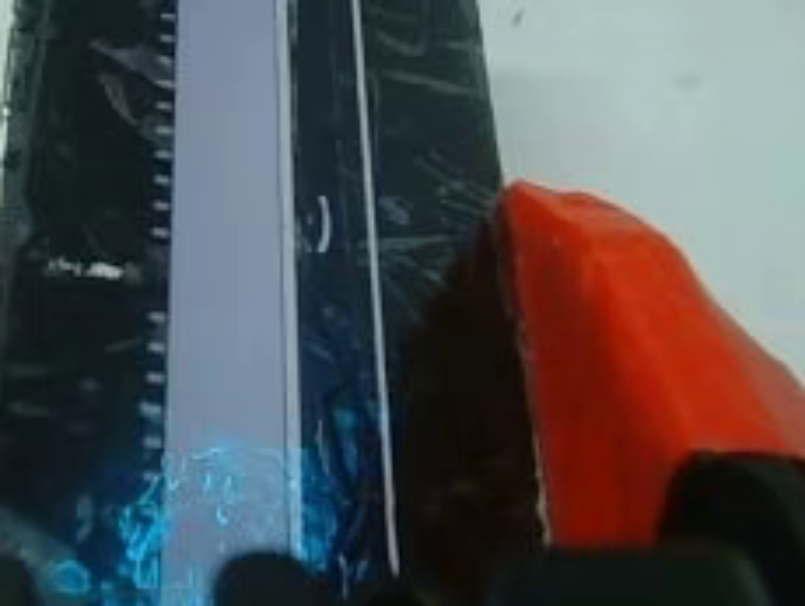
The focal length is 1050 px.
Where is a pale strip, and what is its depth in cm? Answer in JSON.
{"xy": [236, 190], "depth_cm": 11.3}
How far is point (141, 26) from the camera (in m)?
0.121
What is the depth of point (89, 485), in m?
0.094
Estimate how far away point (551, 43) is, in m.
0.183
